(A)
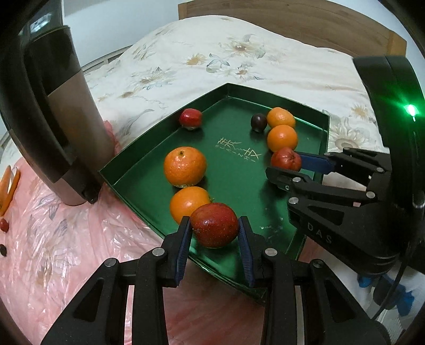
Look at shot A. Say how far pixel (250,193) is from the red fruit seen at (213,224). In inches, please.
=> 3.3
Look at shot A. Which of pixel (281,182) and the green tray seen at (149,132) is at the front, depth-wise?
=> pixel (281,182)
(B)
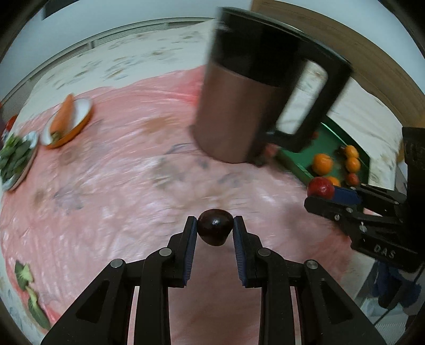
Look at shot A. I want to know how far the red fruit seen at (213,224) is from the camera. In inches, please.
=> 3.9
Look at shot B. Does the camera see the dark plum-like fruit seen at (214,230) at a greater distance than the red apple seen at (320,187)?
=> No
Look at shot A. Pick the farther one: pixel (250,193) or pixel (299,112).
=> pixel (299,112)
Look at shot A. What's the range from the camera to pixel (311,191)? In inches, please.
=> 3.8
